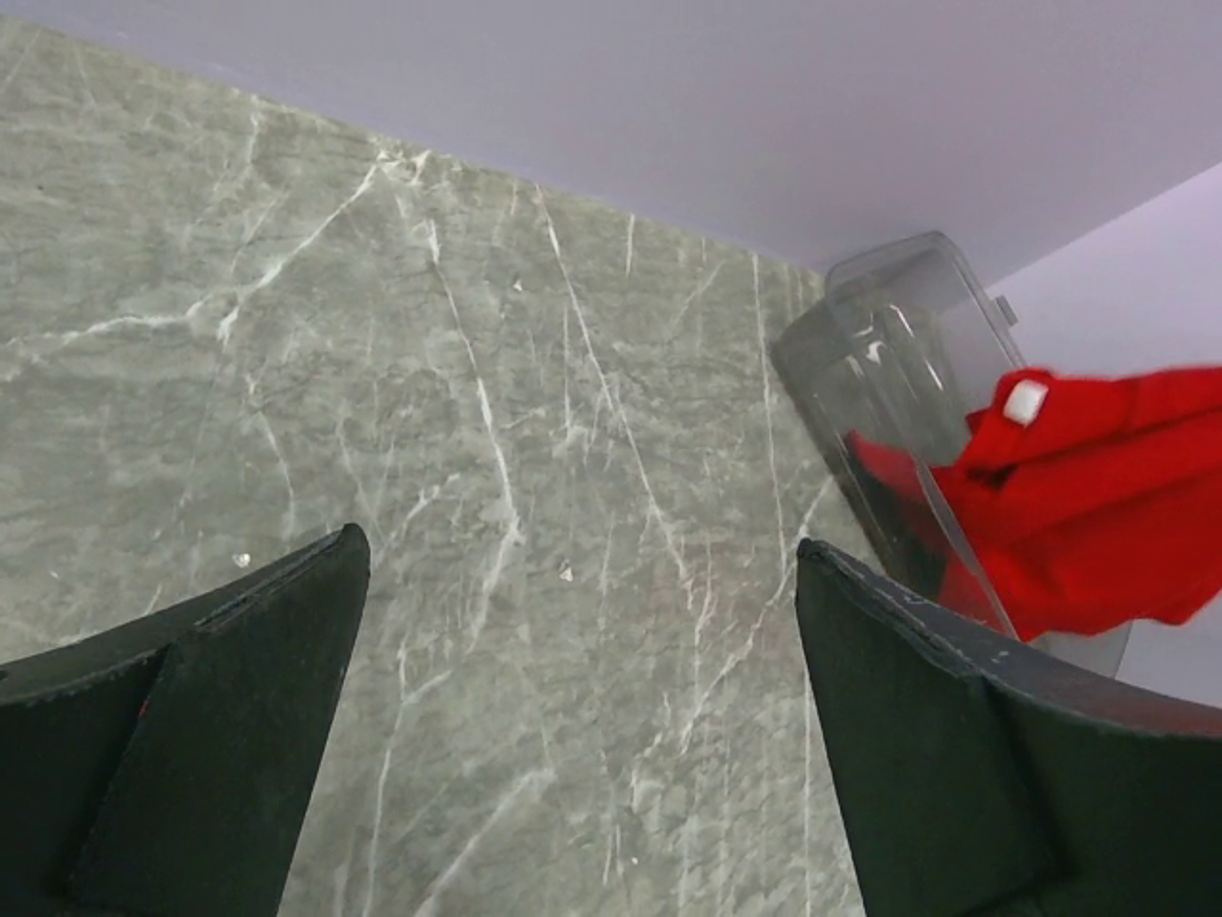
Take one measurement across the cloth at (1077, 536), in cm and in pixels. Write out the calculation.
Physical span: about 19.3 cm
Opposite edges: (1076, 378), (1079, 632)
Span in pixels = sqrt((1079 - 1076)^2 + (632 - 378)^2) = 254 px
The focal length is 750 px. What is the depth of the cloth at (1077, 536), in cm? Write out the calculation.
Distance = focal length * physical span / span in pixels = 750 * 19.3 / 254 = 57.0 cm
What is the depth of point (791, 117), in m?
0.547
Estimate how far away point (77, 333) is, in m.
0.327
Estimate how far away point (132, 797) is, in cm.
7.8
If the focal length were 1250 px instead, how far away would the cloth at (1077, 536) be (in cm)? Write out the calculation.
Distance = focal length * physical span / span in pixels = 1250 * 19.3 / 254 = 95.0 cm
